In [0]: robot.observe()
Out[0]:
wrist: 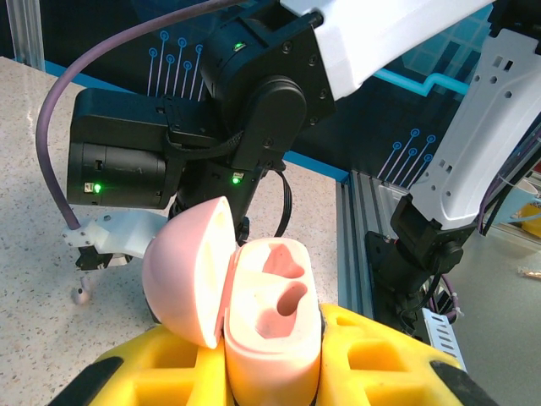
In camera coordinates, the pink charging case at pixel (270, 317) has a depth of 7.3 cm.
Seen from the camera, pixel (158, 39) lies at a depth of 64.6 cm.
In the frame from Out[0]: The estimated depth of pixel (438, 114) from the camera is 64.3 cm.
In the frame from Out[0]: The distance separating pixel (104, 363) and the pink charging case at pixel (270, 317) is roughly 3.4 cm.
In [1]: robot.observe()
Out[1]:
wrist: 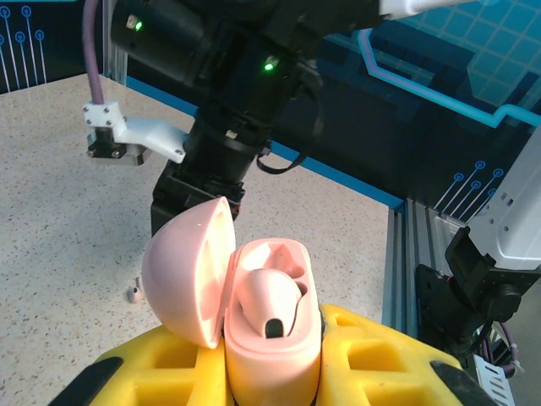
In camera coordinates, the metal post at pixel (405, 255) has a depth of 56.7 cm.
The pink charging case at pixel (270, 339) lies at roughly 6.3 cm from the camera.
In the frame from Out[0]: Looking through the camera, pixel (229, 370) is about 6.8 cm away.
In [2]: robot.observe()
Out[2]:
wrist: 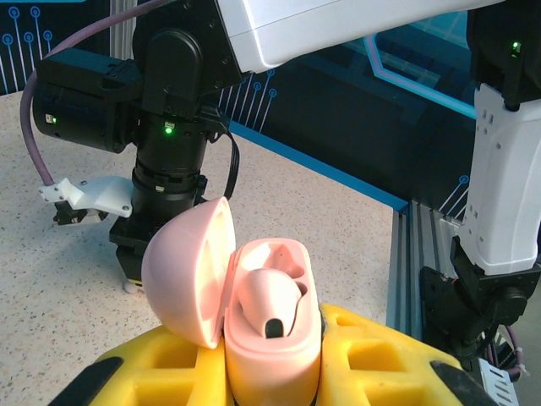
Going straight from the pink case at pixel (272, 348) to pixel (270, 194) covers 50.8 cm.
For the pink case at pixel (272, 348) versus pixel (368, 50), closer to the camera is the pink case at pixel (272, 348).
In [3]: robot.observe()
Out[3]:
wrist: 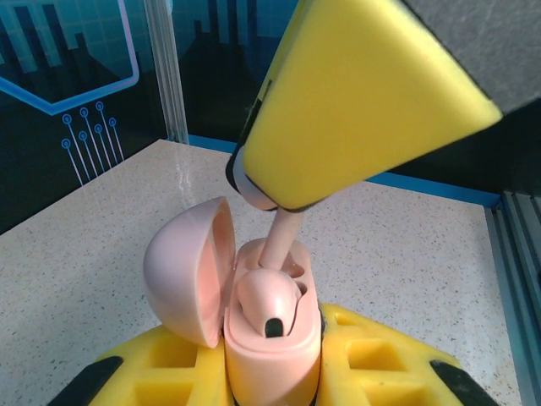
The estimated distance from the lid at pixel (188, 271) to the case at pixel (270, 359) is 2.2 cm.
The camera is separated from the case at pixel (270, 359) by 5.9 cm.
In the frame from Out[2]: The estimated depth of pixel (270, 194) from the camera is 56.7 cm.
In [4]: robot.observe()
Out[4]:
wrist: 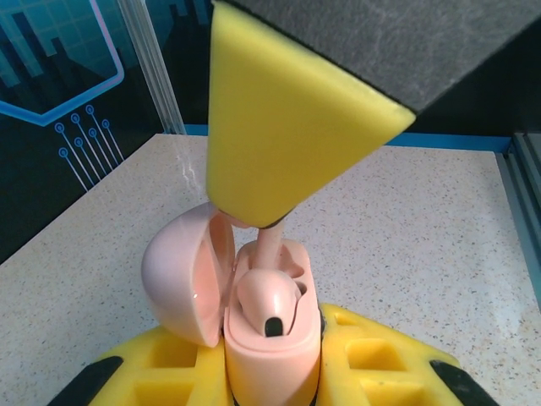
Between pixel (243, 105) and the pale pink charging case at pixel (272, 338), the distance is 4.5 cm.
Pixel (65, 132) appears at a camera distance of 58.3 cm.
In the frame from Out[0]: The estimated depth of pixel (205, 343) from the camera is 6.6 cm.
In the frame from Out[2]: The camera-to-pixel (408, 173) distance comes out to 68.4 cm.
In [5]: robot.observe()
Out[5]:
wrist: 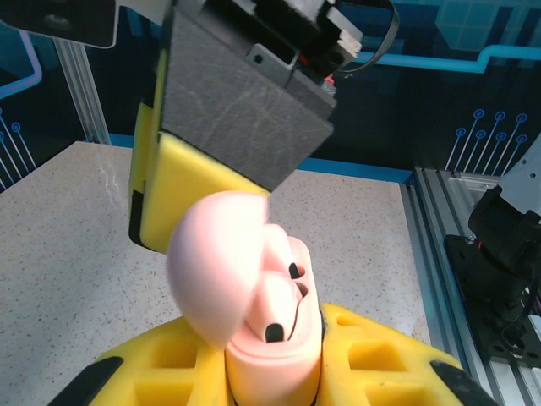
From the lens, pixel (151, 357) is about 6.5 cm away.
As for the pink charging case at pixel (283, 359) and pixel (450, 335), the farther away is pixel (450, 335).
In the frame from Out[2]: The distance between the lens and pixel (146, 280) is 6.6 cm.
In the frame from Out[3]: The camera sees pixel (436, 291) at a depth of 42.1 cm.
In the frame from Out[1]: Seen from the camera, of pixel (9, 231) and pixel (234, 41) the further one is pixel (9, 231).
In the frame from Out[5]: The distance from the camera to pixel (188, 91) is 8.7 cm.
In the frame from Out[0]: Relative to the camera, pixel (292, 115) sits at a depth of 18.1 cm.
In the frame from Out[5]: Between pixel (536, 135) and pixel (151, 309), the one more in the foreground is pixel (151, 309).
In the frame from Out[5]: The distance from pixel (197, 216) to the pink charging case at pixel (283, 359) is 3.1 cm.
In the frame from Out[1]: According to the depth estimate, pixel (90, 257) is 37.1 cm from the camera.
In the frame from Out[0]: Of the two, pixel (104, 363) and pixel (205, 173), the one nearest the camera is pixel (104, 363).
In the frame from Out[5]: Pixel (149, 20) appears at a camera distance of 62.4 cm.
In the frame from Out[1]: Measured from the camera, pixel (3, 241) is 35.3 cm away.
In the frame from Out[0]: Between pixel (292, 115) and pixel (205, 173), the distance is 7.1 cm.
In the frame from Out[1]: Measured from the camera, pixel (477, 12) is 52.2 cm away.
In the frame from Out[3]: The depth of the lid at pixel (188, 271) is 5.9 cm.
